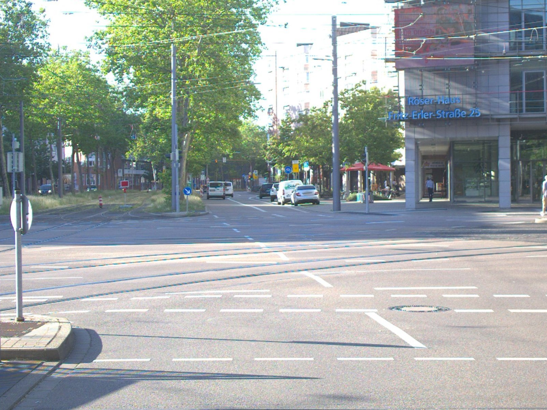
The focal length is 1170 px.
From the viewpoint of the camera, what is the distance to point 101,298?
16.4 m

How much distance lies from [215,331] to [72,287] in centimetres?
648

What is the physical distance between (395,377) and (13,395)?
117 inches

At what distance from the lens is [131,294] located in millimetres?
16904

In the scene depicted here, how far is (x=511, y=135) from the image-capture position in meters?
62.6

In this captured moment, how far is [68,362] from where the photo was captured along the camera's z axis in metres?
10.2

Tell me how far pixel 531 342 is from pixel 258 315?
3.60 meters

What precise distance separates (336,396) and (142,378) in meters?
1.74

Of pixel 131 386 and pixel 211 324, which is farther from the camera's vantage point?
pixel 211 324

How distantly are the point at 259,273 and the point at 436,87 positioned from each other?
45.2 metres

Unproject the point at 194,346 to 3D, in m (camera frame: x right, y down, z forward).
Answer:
(-0.76, 1.35, 11.23)

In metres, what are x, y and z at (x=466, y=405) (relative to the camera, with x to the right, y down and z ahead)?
(1.34, 1.38, 8.12)

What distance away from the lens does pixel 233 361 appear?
10.2 metres

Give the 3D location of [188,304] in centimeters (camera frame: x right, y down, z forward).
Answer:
(-109, 127, 1502)

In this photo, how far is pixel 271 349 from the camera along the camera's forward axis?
1094 cm

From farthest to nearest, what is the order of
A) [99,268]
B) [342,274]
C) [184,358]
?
1. [99,268]
2. [342,274]
3. [184,358]

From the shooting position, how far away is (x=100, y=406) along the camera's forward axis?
8.24 metres

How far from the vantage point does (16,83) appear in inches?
2873

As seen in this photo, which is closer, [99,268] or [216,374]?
[216,374]

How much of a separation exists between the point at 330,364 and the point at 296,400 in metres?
1.59

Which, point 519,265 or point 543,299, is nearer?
point 543,299

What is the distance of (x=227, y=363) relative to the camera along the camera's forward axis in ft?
33.4

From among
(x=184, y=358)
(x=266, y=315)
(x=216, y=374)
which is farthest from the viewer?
(x=266, y=315)
